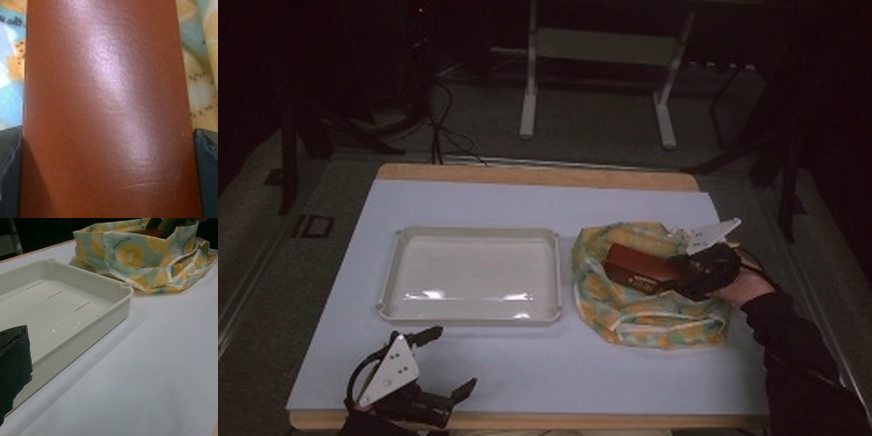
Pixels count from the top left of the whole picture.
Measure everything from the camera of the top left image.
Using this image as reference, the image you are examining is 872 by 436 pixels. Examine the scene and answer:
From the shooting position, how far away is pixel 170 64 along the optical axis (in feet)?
0.335

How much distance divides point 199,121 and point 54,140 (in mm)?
94

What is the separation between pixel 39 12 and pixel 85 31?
15 mm

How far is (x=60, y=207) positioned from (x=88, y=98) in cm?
3.0

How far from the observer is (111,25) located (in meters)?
0.105

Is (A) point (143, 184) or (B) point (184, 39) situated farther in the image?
(B) point (184, 39)

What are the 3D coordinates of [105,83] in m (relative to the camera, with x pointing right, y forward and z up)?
(-0.001, 0.097, 0.007)

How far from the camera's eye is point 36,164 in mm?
88

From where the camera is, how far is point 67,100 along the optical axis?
0.095m

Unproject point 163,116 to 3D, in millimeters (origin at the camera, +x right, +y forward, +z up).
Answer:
(14, 96, -2)

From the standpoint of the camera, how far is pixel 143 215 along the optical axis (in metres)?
0.085

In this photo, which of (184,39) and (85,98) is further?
(184,39)

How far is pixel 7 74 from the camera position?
0.173m

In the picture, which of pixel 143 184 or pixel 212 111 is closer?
pixel 143 184

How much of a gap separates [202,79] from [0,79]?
0.097 meters

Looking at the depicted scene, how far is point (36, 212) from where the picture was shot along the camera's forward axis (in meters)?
0.084

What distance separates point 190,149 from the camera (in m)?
0.094

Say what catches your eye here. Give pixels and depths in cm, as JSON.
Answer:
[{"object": "brown leather case", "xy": [103, 108], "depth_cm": 9.5}]
